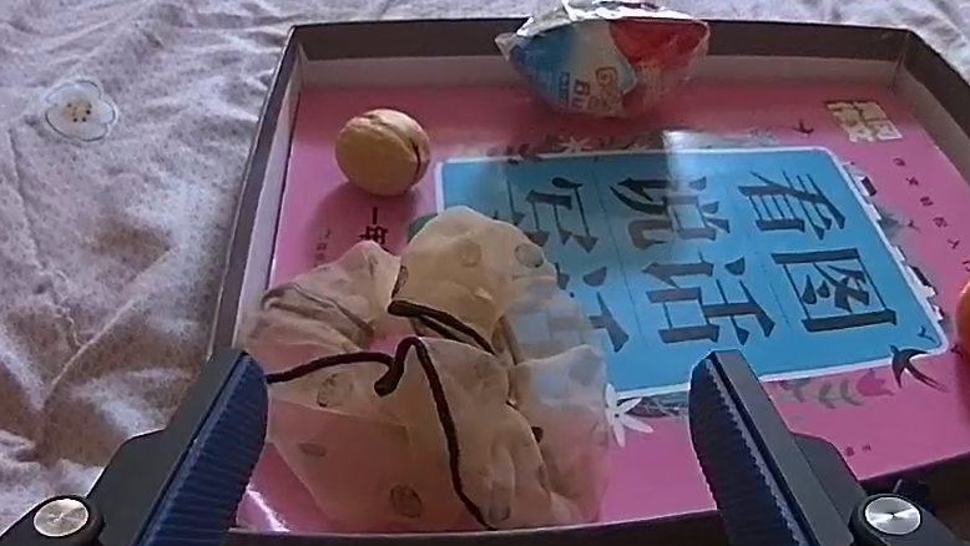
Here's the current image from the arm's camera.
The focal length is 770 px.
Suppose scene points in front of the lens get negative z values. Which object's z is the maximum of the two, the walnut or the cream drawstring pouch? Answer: the cream drawstring pouch
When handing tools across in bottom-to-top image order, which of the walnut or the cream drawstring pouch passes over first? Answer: the cream drawstring pouch
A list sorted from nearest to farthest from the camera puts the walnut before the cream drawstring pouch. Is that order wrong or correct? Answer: wrong
